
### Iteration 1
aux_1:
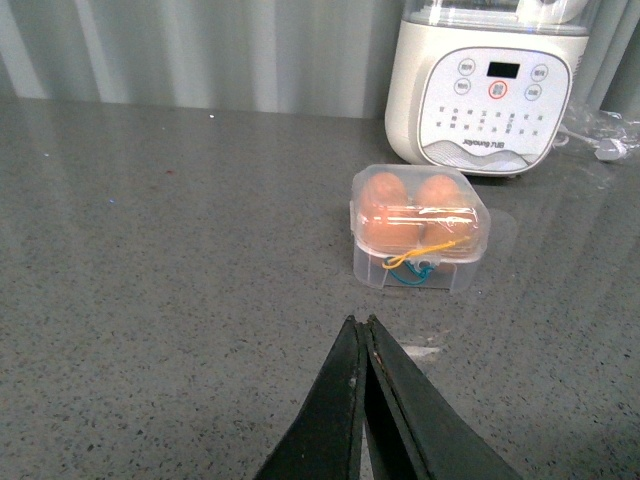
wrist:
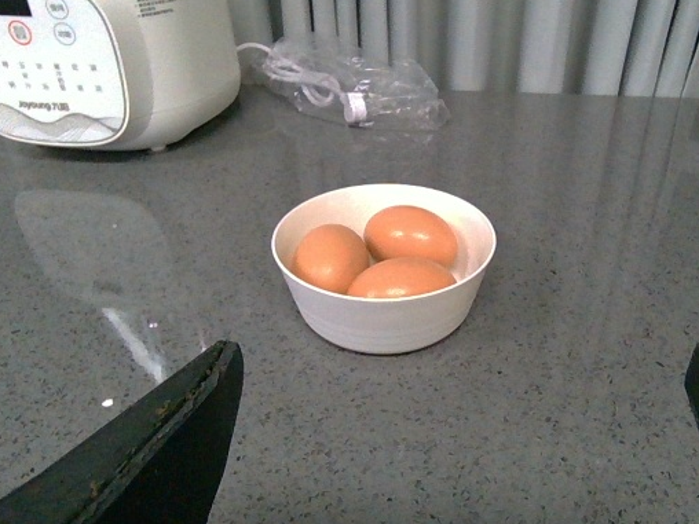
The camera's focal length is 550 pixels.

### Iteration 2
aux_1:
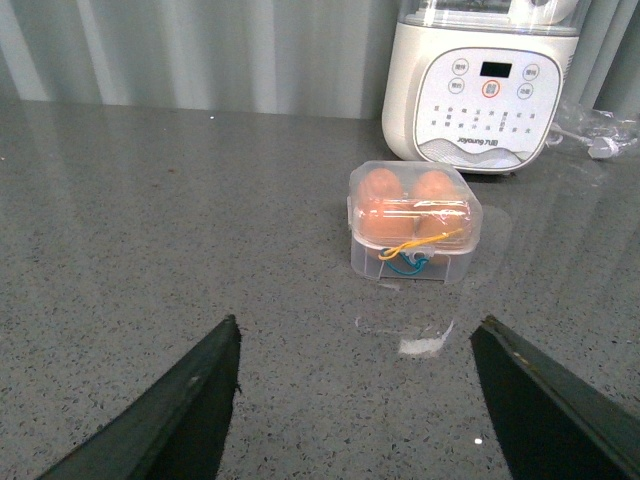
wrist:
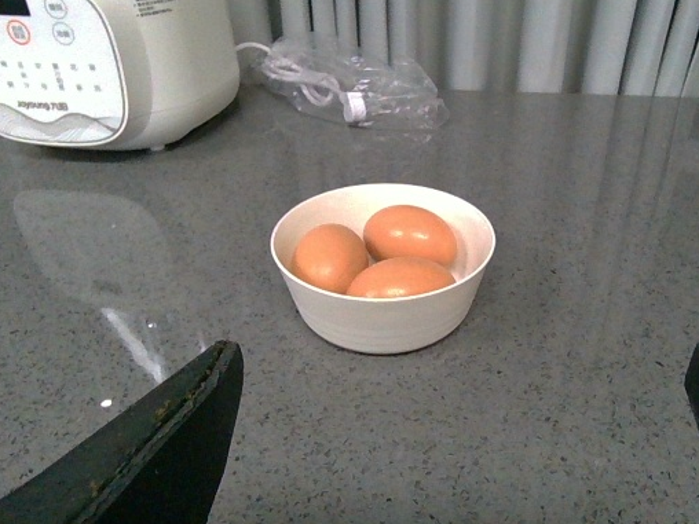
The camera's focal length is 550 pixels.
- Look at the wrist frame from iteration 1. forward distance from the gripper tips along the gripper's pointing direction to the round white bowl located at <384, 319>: 13 cm
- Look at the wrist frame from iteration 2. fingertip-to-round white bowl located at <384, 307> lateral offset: 2 cm to the left
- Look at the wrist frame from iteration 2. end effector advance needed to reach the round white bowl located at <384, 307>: 12 cm
